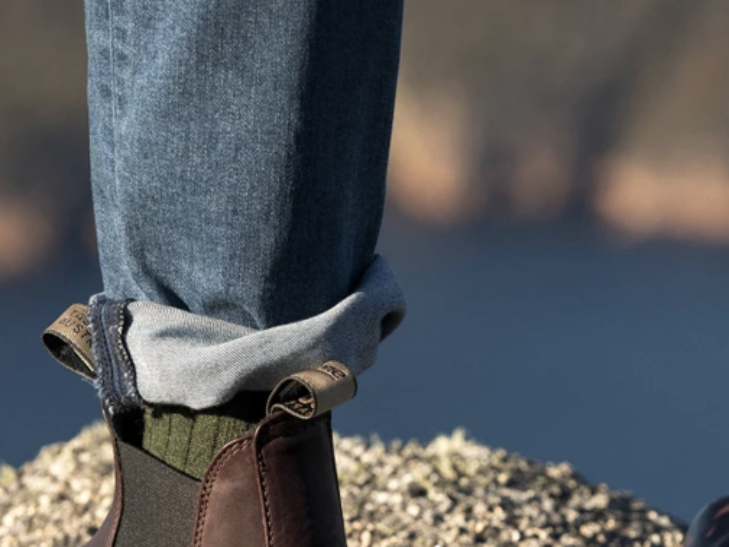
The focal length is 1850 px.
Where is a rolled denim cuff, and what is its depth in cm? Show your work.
Location: (233, 349)
Opposite edges: (97, 366), (399, 321)
Apparent size = sqrt((399 - 97)**2 + (366 - 321)**2) = 305 px
Actual size ~ 13.7 cm
Depth = focal length * actual size / apparent size = 1850 * 13.7 / 305 = 83.1 cm
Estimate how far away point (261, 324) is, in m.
0.83
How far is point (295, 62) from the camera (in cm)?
79.3
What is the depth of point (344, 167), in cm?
82.5
